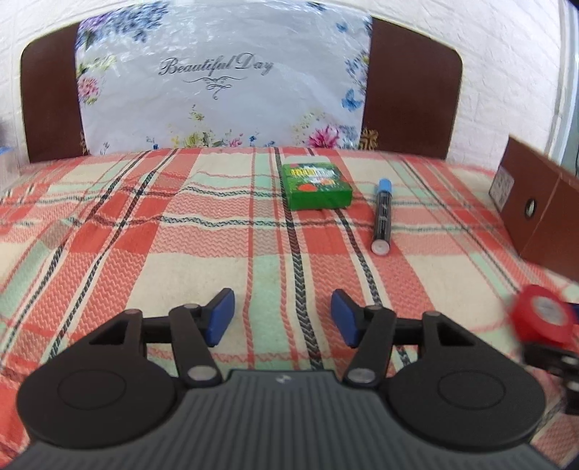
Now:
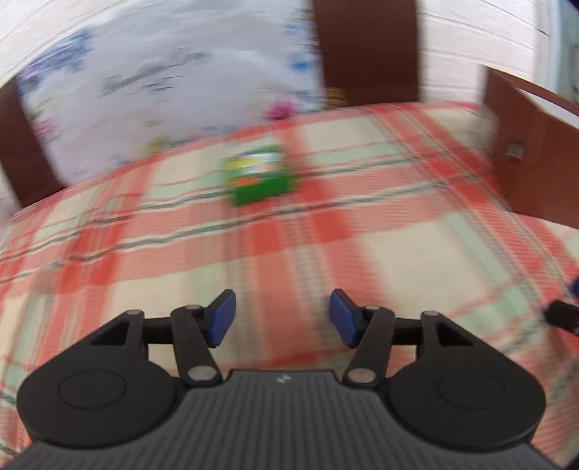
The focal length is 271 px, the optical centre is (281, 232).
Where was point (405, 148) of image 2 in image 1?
[433, 195]
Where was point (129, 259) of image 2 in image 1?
[169, 233]
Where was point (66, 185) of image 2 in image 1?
[89, 152]
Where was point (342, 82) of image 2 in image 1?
[380, 127]
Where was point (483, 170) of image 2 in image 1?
[495, 224]
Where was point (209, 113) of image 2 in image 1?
[255, 123]
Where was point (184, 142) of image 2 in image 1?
[223, 144]
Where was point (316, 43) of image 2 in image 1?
[364, 85]
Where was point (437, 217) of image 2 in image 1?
[463, 253]
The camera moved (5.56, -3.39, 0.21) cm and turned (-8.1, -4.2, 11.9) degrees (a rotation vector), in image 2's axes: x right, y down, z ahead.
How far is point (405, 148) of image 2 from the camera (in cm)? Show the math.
Match in image 1: (433, 195)
Lens distortion: too large to triangulate
Depth by eye: about 27.5 cm
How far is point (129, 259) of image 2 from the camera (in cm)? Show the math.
Match in image 1: (169, 233)
Lens distortion: too large to triangulate
Depth by eye: about 20.3 cm
